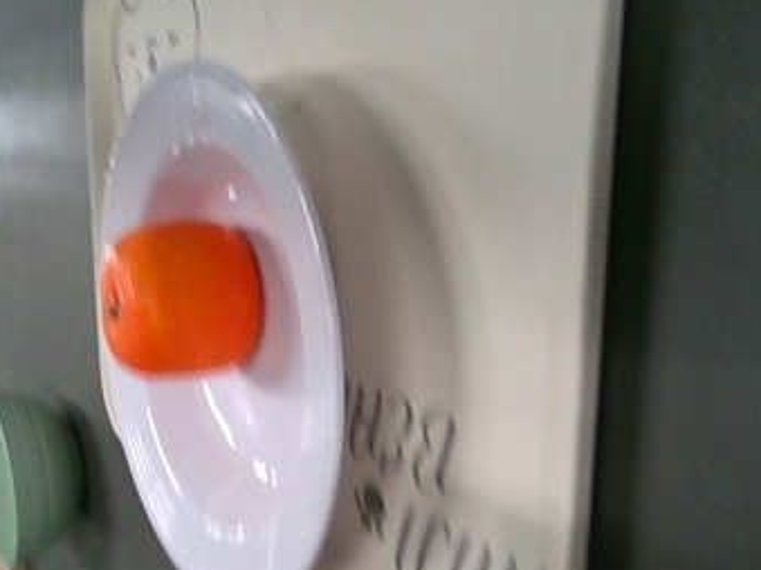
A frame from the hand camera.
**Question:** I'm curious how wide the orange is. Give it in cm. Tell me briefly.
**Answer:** Somewhere near 6.4 cm.

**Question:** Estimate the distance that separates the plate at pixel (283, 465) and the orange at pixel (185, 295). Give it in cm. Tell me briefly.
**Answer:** Estimated: 8.2 cm.

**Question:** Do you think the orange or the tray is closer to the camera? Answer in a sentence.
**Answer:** That's the tray.

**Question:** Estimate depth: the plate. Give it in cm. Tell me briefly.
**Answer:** Roughly 36.6 cm.

